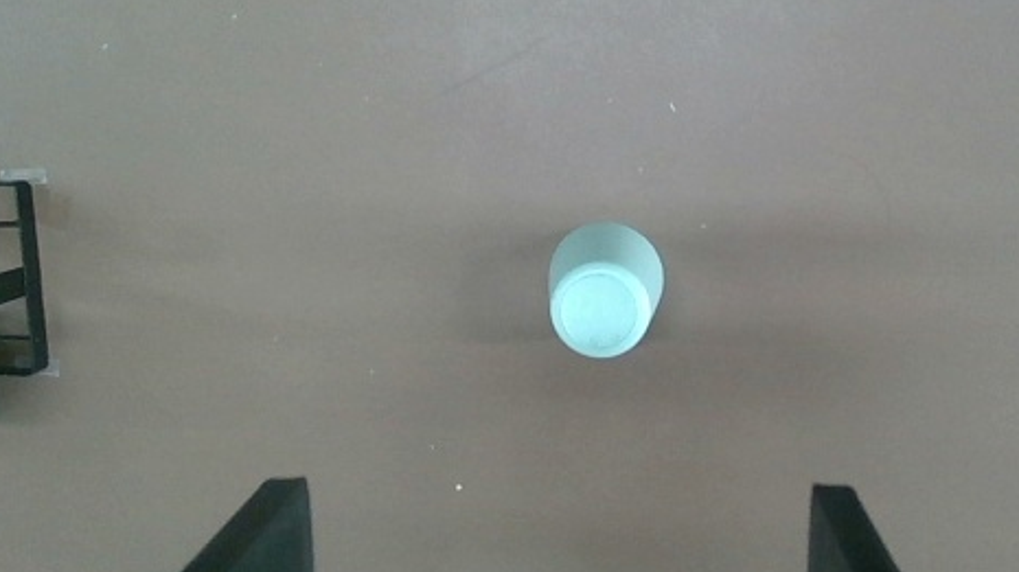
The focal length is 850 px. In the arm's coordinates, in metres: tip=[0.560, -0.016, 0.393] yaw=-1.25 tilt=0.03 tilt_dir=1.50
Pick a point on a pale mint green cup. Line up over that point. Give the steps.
Pale mint green cup: at (605, 290)
Spot straight below the gripper: (618, 227)
Gap right in the picture ≈ -0.005 m
Gap up in the picture ≈ -0.026 m
Picture right, in the arm's axes = (cos(yaw), sin(yaw)) = (cos(-1.25), sin(-1.25)) = (0.315, -0.949)
Picture up, in the arm's axes = (-sin(yaw), cos(yaw)) = (0.949, 0.315)
Move = gap right × picture right + gap up × picture up = -0.005 × (0.315, -0.949) + (-0.026) × (0.949, 0.315) = (-0.026, -0.003) m
Goal = tip + move = (0.560, -0.016) + (-0.026, -0.003) = (0.534, -0.019) m
Length of the move = √((-0.026)² + (-0.003)²) = 0.026 m
Lined up before moving (within 0.02 m)? 0.026 ≥ 0.02, so no
